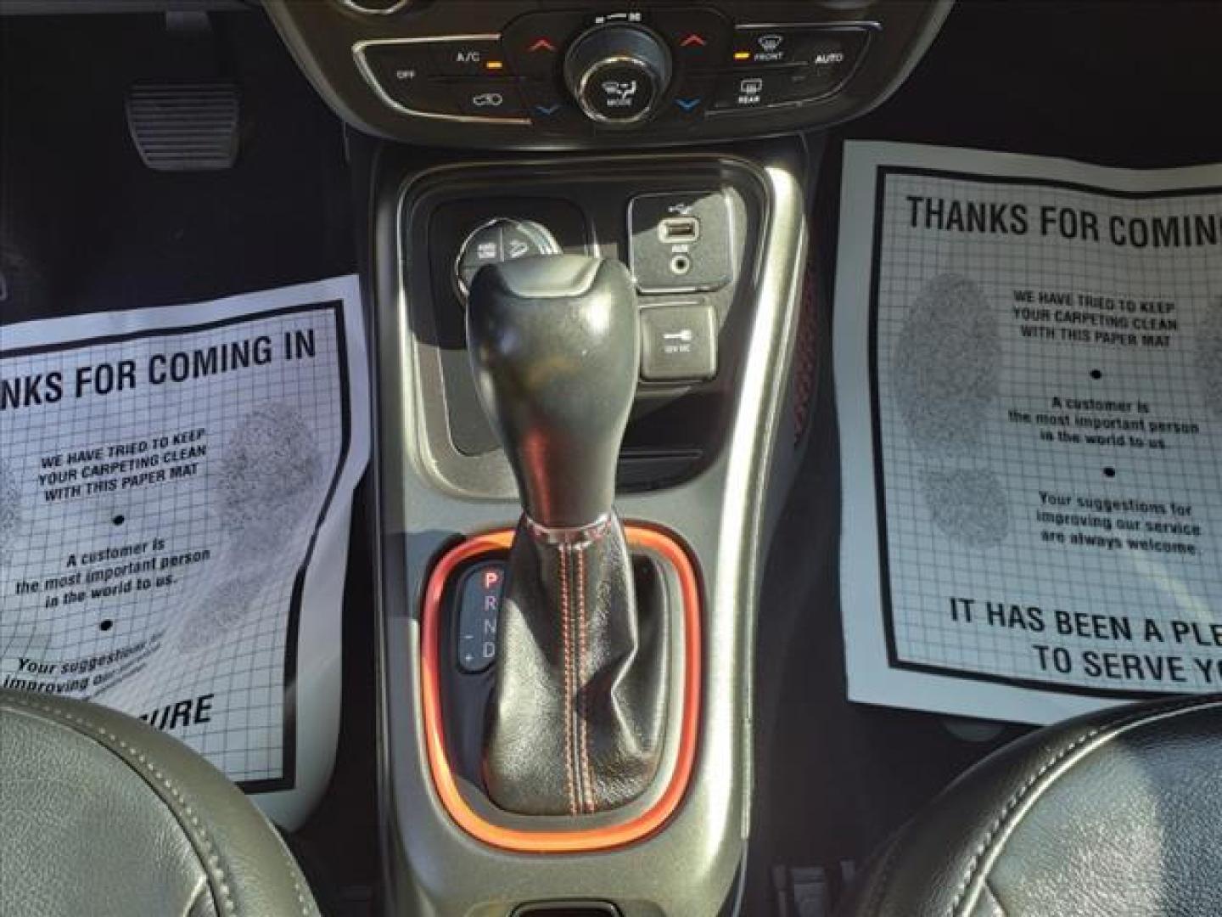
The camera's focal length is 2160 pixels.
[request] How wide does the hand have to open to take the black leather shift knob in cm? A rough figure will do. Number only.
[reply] 5
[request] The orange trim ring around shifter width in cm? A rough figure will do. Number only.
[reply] 10
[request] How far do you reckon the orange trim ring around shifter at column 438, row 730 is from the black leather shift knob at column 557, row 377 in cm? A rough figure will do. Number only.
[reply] 17
